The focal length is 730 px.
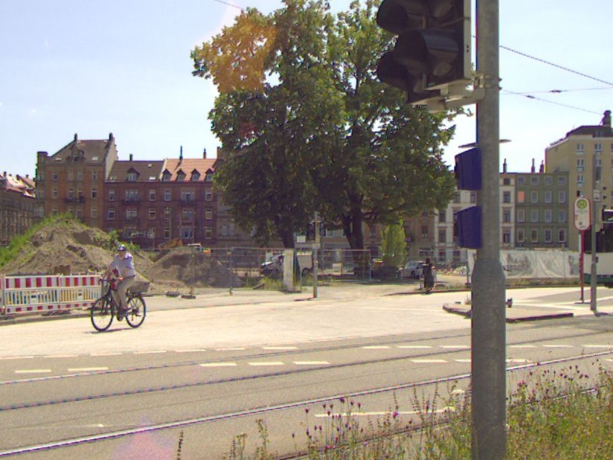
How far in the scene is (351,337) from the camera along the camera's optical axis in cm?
1329

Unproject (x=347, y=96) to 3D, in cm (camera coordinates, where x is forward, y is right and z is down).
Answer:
(5537, 297, -952)

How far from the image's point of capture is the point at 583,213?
27.8m

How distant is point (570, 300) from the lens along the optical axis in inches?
950

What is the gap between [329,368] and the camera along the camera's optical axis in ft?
31.4

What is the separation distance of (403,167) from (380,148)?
4471 millimetres

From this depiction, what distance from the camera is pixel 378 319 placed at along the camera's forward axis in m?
17.0

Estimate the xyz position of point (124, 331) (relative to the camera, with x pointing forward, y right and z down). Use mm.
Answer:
(13927, -3543, 1906)

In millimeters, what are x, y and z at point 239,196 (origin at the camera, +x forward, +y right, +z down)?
(52551, -4832, -2290)

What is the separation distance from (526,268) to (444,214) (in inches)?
1652

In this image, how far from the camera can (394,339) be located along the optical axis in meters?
13.1

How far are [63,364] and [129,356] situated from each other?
118 centimetres

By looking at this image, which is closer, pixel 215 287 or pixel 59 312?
pixel 59 312

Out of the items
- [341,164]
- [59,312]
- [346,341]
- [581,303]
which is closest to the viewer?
[346,341]

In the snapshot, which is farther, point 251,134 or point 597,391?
point 251,134

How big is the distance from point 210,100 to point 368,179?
1543 cm

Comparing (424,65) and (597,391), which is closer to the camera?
(424,65)

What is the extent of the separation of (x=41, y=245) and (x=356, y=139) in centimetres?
3218

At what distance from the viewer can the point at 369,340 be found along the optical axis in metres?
13.0

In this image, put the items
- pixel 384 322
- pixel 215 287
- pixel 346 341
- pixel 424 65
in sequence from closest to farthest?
pixel 424 65, pixel 346 341, pixel 384 322, pixel 215 287

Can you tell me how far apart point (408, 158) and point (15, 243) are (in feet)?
99.8

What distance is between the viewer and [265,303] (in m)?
23.5

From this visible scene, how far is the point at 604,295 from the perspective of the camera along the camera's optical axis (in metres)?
26.6
